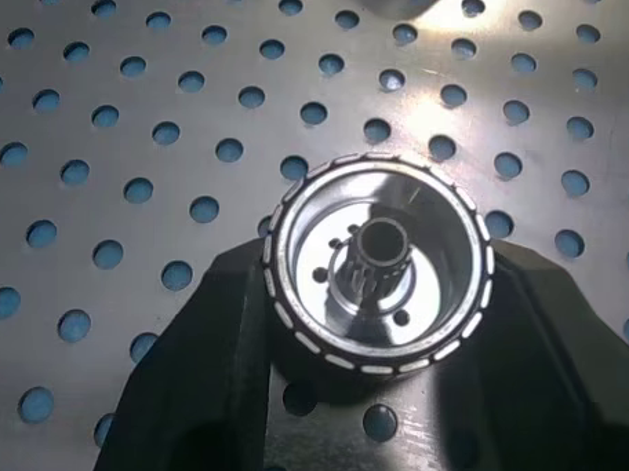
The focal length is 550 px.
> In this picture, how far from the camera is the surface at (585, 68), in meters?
The z-distance from the camera to the surface at (585, 68) is 0.134 meters.
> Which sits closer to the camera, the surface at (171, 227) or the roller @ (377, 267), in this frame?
In the depth comparison of the surface at (171, 227) and the roller @ (377, 267), the closer one is the roller @ (377, 267).
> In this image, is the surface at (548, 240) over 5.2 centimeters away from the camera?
Yep
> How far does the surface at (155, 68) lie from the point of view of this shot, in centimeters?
The surface at (155, 68) lies at roughly 13.0 centimeters from the camera.
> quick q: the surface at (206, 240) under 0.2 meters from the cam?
Yep
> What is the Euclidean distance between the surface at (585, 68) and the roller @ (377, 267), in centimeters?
The straight-line distance between the surface at (585, 68) and the roller @ (377, 267) is 8.6 centimeters.
